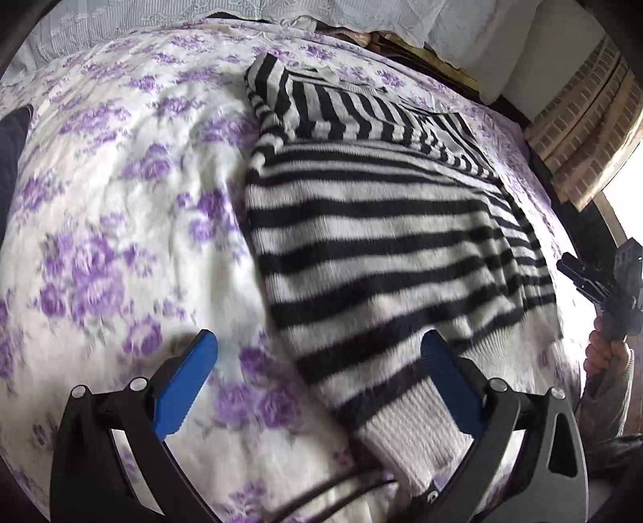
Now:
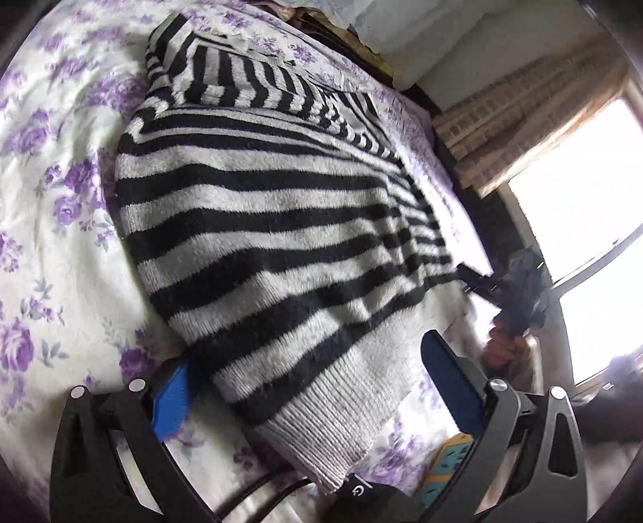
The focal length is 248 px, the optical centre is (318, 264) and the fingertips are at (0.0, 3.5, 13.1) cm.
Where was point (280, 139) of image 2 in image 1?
[389, 169]
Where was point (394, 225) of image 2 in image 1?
[496, 247]
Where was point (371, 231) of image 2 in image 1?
[475, 253]
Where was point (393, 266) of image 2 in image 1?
[496, 287]
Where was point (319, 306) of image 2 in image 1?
[426, 323]
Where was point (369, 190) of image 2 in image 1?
[472, 213]
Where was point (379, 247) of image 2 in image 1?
[483, 268]
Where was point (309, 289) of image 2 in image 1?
[420, 307]
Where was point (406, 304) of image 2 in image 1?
[505, 324]
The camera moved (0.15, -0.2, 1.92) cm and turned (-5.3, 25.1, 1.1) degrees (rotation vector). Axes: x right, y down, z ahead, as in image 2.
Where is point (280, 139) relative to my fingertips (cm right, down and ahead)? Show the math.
Same point in image 1: (389, 169)
Lens distortion: too large to triangulate
Depth ≈ 16.9 cm
Right of the camera ≈ -2.9 cm
Down from the camera ≈ -9.5 cm
From the fingertips = (right, down, depth) - fingertips = (-2.9, -9.5, 16.9) - (0.0, 3.5, 13.1) = (-2.9, -13.0, 3.8) cm
Would closing now pinch that exact spot? no
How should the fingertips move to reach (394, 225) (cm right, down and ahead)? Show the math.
Same point in image 1: (496, 247)
Lens distortion: too large to triangulate
Depth ≈ 22.5 cm
Right of the camera ≈ 7.2 cm
Down from the camera ≈ -3.7 cm
From the fingertips = (right, down, depth) - fingertips = (7.2, -3.7, 22.5) - (0.0, 3.5, 13.1) = (7.2, -7.2, 9.4) cm
Would closing now pinch that exact spot? no
